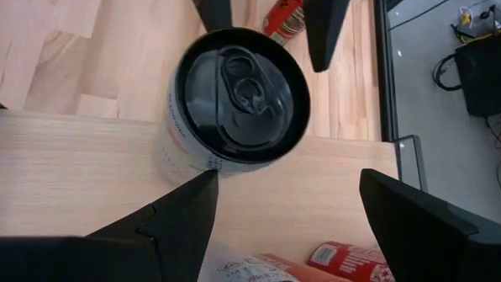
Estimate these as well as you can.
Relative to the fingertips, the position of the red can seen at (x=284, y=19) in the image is higher.
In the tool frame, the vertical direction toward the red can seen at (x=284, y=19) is up.
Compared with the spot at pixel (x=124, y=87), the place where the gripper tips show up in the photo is lower.
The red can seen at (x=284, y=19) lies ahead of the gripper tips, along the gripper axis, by 371 mm.
